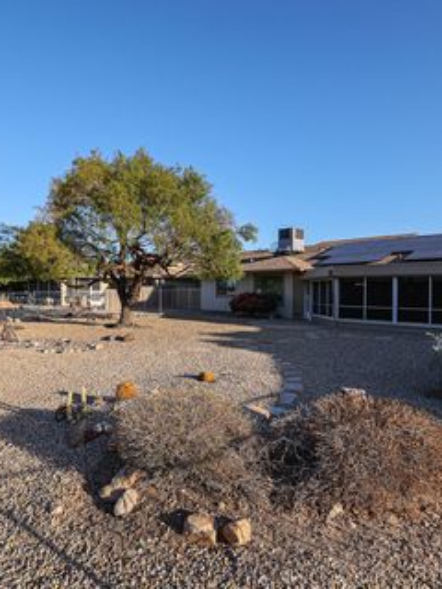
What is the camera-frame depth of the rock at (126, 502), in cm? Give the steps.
Edges: (136, 489), (114, 515)
True size across the line of sight ≈ 28.5 cm
Size in pixels = √((136 − 114)² + (515 − 489)²) = 34 px
Focal length ≈ 440 px
Distance from the camera = focal length × true size ÷ size in pixels = 440 × 28.5 ÷ 34 = 368.8 cm
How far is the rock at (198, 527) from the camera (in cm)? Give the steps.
Edges: (182, 531), (216, 531)
True size across the line of sight ≈ 25.1 cm
Size in pixels = 216 − 182 = 34 px
Distance from the camera = focal length × true size ÷ size in pixels = 440 × 25.1 ÷ 34 = 324.8 cm
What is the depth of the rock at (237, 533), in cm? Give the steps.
Edges: (219, 532), (252, 532)
True size across the line of sight ≈ 24.6 cm
Size in pixels = 252 − 219 = 33 px
Distance from the camera = focal length × true size ÷ size in pixels = 440 × 24.6 ÷ 33 = 328.0 cm
